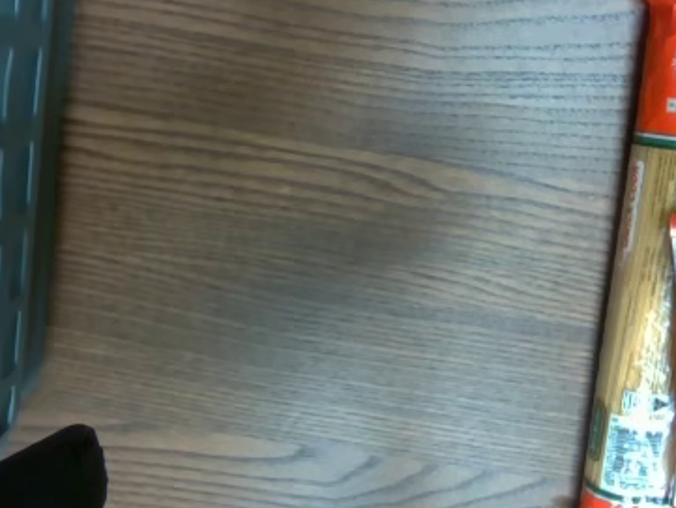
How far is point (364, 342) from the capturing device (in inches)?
12.36

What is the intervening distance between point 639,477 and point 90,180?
30.5cm

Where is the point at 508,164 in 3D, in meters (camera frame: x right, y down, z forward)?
(0.081, -0.042, 0.279)

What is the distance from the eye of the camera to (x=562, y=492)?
1.069 ft

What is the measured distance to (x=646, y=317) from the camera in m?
0.263

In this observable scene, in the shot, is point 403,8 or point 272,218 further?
point 272,218

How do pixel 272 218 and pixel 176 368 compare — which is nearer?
pixel 272 218

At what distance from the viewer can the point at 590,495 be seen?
0.305m

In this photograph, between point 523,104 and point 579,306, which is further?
point 579,306

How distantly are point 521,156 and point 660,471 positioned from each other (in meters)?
0.169

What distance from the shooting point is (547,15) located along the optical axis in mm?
258

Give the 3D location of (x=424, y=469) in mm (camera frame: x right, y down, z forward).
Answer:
(48, 118, 332)

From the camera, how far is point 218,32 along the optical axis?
27.9 cm

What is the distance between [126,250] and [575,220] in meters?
0.221

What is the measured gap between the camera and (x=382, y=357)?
0.315m

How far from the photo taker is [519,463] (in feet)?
1.063

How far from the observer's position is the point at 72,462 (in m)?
0.093

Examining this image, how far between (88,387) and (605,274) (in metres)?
0.274

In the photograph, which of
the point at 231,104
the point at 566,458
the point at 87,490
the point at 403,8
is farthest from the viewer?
the point at 566,458

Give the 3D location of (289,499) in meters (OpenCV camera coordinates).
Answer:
(-0.026, 0.137, 0.347)

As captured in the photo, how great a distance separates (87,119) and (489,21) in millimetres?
190

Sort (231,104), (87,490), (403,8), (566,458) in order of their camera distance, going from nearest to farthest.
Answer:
(87,490), (403,8), (231,104), (566,458)

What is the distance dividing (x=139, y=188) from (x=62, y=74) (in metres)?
0.059
